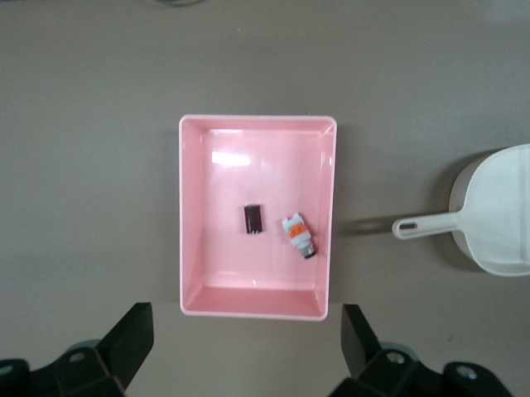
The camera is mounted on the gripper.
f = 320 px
Advance the TCP 200 mm along its approach direction: would it remain short of the bin at [257, 121]? Return a boolean. Answer: true
How far are the gripper fingertips from the dark block at [255, 220]? Reply in plain English. Answer: Roughly 429 mm.
is the gripper right of the white-grey component at [299, 235]
Return a boolean. Answer: false
Does the TCP fall short of the white-grey component at [299, 235] after 530 mm along its heading? Return a boolean. Answer: false
